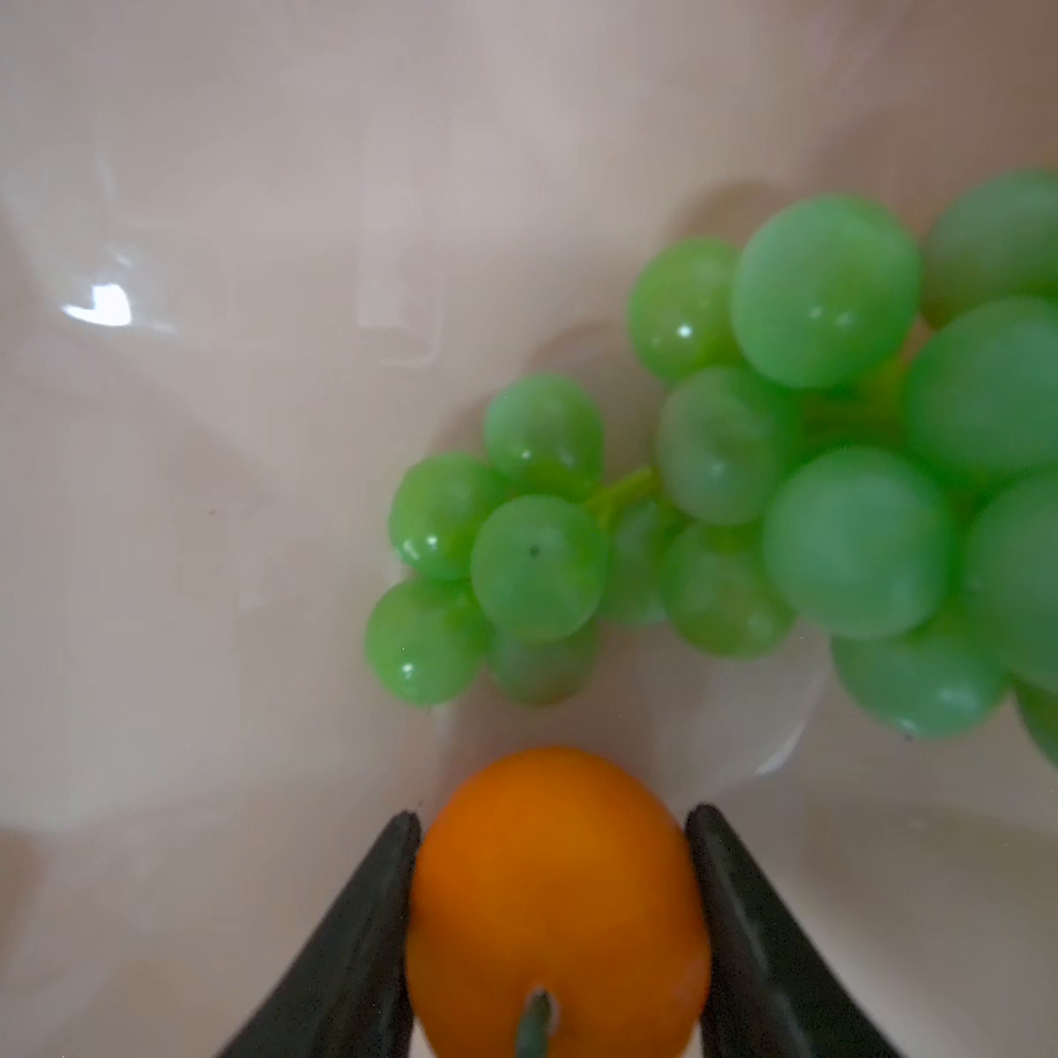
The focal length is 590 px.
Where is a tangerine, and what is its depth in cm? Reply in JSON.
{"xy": [557, 897], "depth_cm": 7.2}
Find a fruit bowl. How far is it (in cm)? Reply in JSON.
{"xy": [152, 266], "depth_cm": 7.8}
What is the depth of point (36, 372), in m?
0.076
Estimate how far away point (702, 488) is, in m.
0.067
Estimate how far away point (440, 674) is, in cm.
8.5
